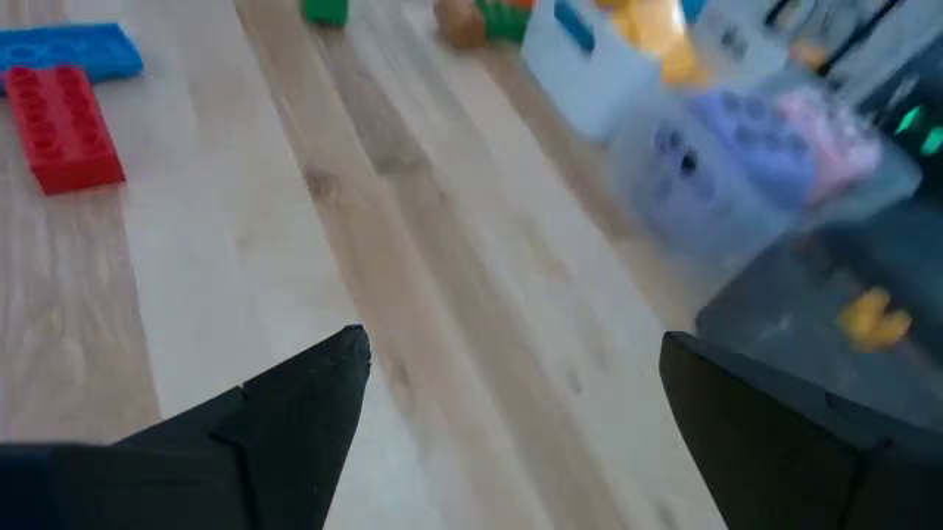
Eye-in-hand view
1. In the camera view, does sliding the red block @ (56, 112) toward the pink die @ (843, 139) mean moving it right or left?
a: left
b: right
b
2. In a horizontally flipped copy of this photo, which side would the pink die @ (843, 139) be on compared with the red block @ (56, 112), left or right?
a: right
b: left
b
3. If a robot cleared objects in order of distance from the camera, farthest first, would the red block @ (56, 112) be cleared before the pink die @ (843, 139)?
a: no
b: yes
a
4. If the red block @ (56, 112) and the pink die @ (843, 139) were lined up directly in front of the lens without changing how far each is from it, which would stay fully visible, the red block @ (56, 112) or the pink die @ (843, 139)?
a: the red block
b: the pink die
a
